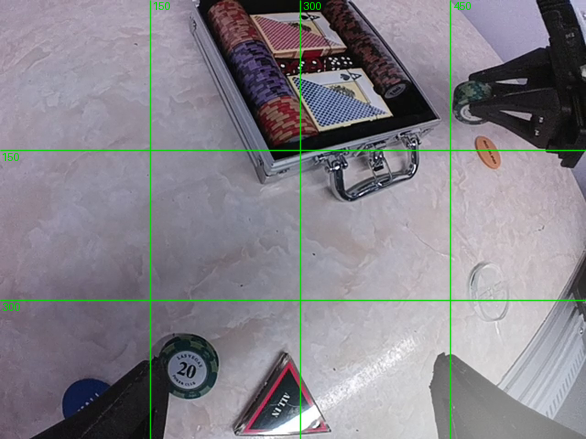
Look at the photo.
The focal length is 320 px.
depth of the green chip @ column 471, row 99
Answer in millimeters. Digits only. 234
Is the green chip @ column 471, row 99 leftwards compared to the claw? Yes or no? no
